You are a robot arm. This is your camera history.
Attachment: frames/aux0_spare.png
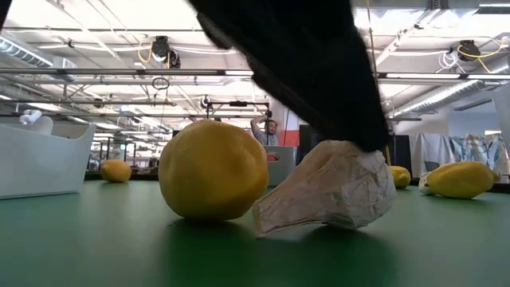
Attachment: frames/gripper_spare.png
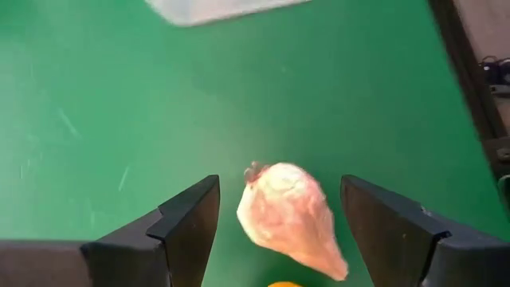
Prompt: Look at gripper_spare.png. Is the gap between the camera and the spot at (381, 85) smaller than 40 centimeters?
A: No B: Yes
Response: B: Yes

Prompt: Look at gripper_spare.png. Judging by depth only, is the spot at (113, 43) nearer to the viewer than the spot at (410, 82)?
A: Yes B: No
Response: B: No

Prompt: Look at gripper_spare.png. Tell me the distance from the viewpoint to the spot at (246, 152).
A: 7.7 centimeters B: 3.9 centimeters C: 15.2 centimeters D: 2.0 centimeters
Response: C: 15.2 centimeters

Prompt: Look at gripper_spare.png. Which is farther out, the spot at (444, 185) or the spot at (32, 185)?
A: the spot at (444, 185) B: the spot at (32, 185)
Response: B: the spot at (32, 185)

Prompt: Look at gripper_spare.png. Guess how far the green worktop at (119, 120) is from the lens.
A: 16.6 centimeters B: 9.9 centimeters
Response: A: 16.6 centimeters

